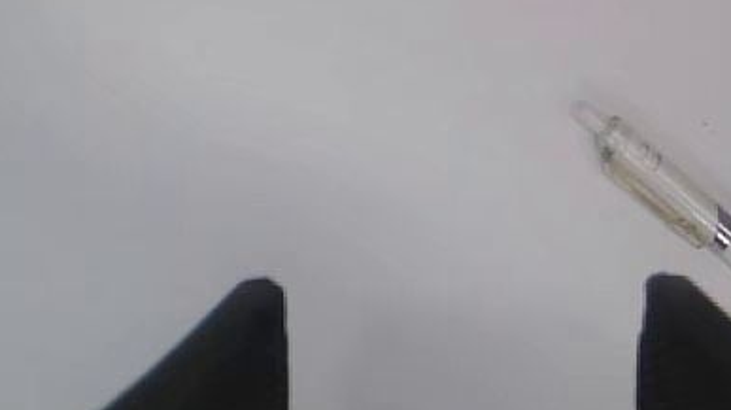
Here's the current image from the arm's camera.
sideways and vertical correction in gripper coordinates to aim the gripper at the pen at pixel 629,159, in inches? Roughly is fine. 2in right / 2in down
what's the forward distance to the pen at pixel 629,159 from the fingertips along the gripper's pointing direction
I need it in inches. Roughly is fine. around 6in
